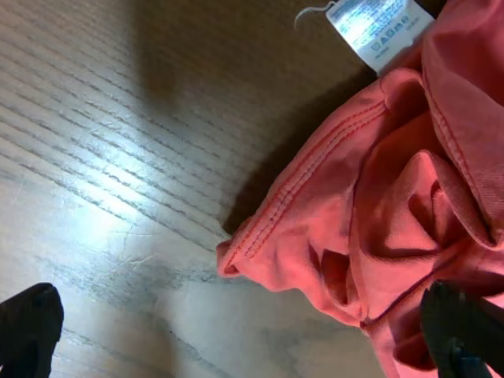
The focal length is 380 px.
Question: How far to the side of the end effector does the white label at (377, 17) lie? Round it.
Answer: Right by 2 in

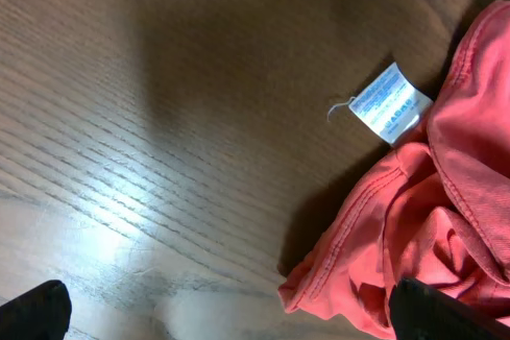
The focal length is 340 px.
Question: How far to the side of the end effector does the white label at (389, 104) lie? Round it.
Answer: Right by 3 in

